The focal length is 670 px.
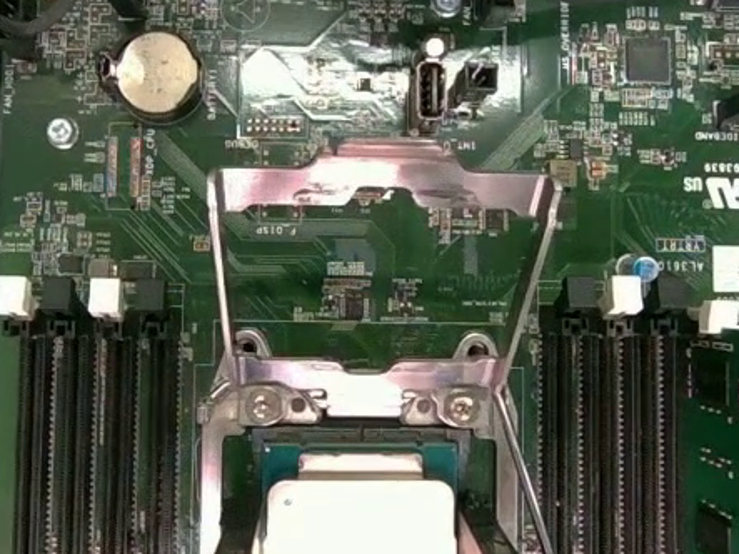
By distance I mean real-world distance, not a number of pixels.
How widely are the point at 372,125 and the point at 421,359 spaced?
2.30 inches

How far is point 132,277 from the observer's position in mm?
157

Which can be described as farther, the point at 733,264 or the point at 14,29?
the point at 733,264

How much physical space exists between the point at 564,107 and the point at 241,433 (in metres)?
0.113

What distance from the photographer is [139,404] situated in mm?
155

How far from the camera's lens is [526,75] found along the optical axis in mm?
168

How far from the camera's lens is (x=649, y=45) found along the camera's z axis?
0.170 metres

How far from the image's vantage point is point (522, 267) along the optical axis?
167 mm

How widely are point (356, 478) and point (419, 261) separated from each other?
0.174 ft

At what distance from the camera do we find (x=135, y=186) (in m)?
0.158

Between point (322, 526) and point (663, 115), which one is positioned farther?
point (663, 115)

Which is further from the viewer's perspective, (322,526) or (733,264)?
(733,264)

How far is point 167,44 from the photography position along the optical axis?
0.154m

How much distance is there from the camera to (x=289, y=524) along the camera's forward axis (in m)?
0.146

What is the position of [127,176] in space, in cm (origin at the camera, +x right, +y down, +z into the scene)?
(-5.9, -2.5, 15.8)

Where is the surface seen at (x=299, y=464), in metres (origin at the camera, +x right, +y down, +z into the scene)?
(-0.016, 0.043, 0.152)

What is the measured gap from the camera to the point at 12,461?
15.2 centimetres

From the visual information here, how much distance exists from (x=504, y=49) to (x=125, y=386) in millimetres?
125

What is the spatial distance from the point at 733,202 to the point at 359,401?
106 millimetres

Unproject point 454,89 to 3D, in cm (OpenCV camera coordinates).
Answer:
(2.1, -4.7, 16.5)
